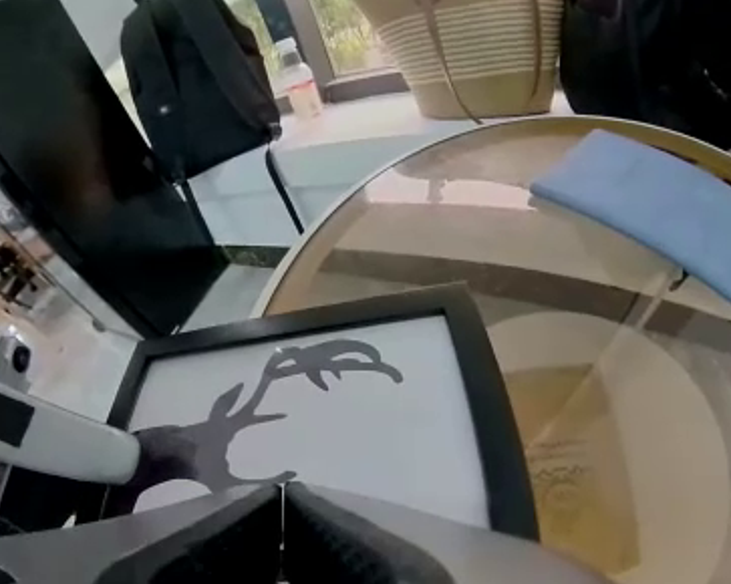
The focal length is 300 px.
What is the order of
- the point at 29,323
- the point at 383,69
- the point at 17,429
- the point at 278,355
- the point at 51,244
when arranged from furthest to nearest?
the point at 29,323, the point at 383,69, the point at 51,244, the point at 278,355, the point at 17,429

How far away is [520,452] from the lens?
11.7 centimetres

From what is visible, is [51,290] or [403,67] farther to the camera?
[51,290]

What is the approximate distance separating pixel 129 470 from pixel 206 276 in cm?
103.6

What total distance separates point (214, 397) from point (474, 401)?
124 millimetres

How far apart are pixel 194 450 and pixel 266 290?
118mm

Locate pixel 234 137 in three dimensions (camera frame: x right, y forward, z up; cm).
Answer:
(-29.4, 65.9, 38.3)

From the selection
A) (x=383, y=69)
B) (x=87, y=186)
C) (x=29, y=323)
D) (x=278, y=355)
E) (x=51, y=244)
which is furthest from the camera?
(x=29, y=323)

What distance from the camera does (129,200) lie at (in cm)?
69.8

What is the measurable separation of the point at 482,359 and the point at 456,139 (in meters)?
0.266

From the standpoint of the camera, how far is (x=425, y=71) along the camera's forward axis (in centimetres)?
50.1

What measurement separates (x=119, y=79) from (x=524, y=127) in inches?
42.57

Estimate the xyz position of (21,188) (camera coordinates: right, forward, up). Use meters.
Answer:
(-0.751, 0.407, 0.283)

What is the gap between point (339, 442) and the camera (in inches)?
4.78

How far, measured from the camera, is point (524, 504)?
0.106 m

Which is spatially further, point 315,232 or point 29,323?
point 29,323

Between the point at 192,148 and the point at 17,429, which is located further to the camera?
the point at 192,148

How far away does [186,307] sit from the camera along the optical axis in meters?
0.929

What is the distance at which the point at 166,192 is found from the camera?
81.5 cm

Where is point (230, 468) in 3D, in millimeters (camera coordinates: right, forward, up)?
(-58, 113, -80)

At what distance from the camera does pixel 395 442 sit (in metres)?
0.122

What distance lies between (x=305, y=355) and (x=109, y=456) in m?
0.106

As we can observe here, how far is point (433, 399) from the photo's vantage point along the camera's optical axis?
0.432 feet
